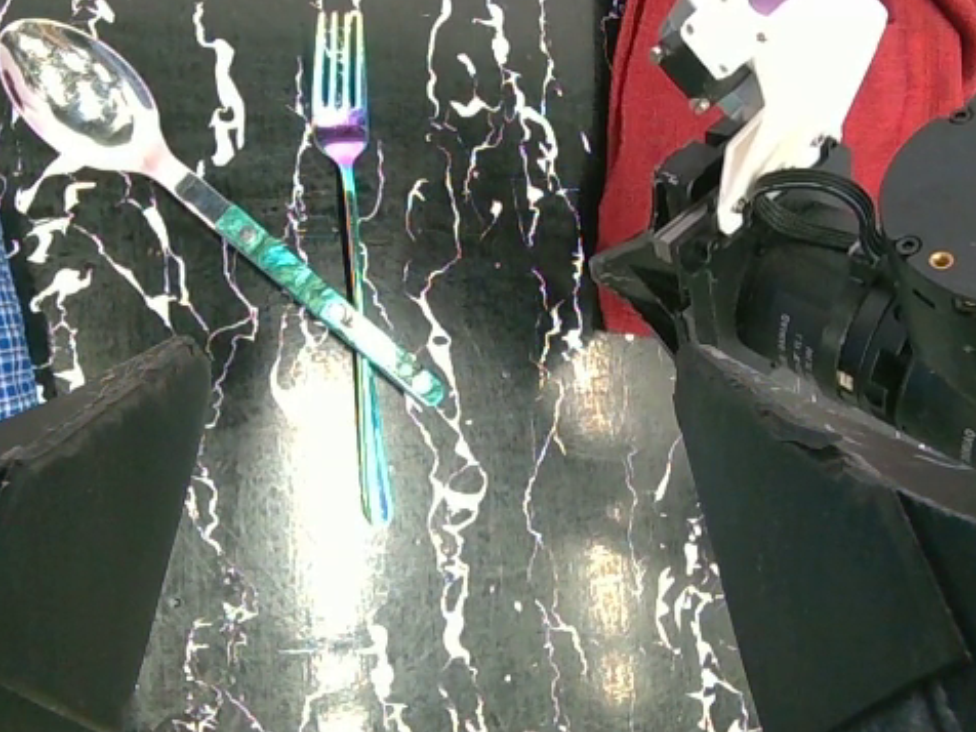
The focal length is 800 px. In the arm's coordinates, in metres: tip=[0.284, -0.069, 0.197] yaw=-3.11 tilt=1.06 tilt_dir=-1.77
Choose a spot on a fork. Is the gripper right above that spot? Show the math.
Fork: at (341, 128)
Going straight down, the gripper lands at: (277, 364)
Gap right in the image ≈ 0.022 m
Gap up in the image ≈ 0.099 m
Image right, in the arm's axes = (cos(yaw), sin(yaw)) = (cos(-3.11), sin(-3.11)) = (-1.000, -0.032)
Image up, in the arm's axes = (-sin(yaw), cos(yaw)) = (0.032, -1.000)
Move = gap right × image right + gap up × image up = 0.022 × (-1.000, -0.032) + 0.099 × (0.032, -1.000) = (-0.019, -0.100) m
Target = tip + move = (0.284, -0.069) + (-0.019, -0.100) = (0.265, -0.169) m
Distance to move = √((-0.019)² + (-0.100)²) = 0.102 m
Lined up (within 0.02 m)? 0.102 ≥ 0.02, so no
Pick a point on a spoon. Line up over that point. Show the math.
Spoon: at (80, 97)
Going straight down, the gripper lands at: (277, 364)
Gap right in the image ≈ -0.077 m
Gap up in the image ≈ 0.092 m
Image right, in the arm's axes = (cos(yaw), sin(yaw)) = (cos(-3.11), sin(-3.11)) = (-1.000, -0.032)
Image up, in the arm's axes = (-sin(yaw), cos(yaw)) = (0.032, -1.000)
Move = gap right × image right + gap up × image up = -0.077 × (-1.000, -0.032) + 0.092 × (0.032, -1.000) = (0.080, -0.090) m
Target = tip + move = (0.284, -0.069) + (0.080, -0.090) = (0.364, -0.159) m
Distance to move = √(0.080² + (-0.090)²) = 0.120 m
Lined up before moving (within 0.02 m)? 0.120 ≥ 0.02, so no
